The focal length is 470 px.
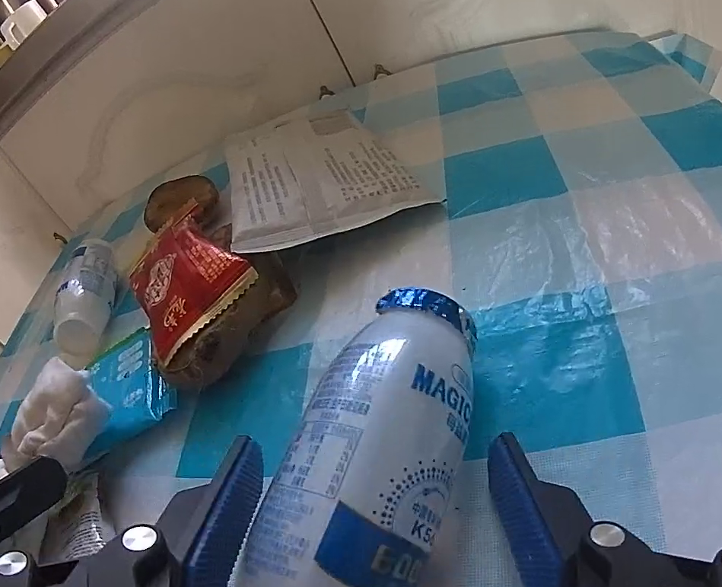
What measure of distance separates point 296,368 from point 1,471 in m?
0.14

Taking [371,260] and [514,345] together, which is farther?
[371,260]

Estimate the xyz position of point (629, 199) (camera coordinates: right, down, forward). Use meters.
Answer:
(0.110, -0.041, 0.169)

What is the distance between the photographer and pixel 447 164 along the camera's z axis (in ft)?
0.78

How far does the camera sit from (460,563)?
0.11 m

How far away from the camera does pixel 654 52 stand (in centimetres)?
24.8

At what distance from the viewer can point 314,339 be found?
18.7 cm

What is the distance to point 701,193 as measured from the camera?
0.15 metres

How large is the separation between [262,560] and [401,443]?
0.04 meters

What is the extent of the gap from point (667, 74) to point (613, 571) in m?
0.29

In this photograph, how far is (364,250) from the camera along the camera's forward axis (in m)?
0.21

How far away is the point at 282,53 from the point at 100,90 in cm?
19.3

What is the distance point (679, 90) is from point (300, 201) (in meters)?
0.22

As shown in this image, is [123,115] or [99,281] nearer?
[99,281]

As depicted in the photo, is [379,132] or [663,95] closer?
[663,95]

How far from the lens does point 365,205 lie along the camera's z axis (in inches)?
8.33

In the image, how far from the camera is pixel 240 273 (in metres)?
0.18

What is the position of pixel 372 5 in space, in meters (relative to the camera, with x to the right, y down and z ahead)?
(0.007, -0.238, 0.335)

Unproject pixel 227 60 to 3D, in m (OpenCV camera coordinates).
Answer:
(-0.121, -0.211, 0.374)

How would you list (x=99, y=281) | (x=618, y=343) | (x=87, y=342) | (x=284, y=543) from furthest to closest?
(x=99, y=281) > (x=87, y=342) > (x=618, y=343) > (x=284, y=543)

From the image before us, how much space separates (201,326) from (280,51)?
0.29 m

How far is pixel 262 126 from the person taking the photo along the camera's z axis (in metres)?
0.40

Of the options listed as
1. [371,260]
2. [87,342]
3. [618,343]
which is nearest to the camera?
[618,343]
